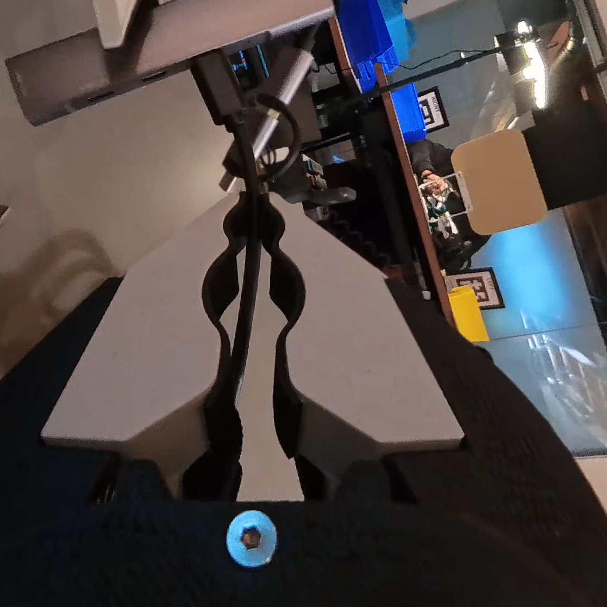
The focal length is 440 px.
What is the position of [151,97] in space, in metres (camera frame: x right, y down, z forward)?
(-0.114, -0.154, 0.294)

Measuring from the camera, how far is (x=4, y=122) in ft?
0.569

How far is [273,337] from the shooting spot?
0.433 m

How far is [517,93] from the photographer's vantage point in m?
1.550

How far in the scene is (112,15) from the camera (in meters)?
0.104

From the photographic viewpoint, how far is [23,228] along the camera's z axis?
17.7 centimetres

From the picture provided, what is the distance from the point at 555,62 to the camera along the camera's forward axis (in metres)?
3.550

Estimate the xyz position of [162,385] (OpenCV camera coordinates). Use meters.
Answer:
(-0.024, 0.013, 0.073)

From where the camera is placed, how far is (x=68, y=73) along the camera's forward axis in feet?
0.387

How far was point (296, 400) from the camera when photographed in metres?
0.074

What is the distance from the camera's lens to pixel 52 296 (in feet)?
0.618

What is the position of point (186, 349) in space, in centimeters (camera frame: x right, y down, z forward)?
(-2.2, 0.7, 7.9)
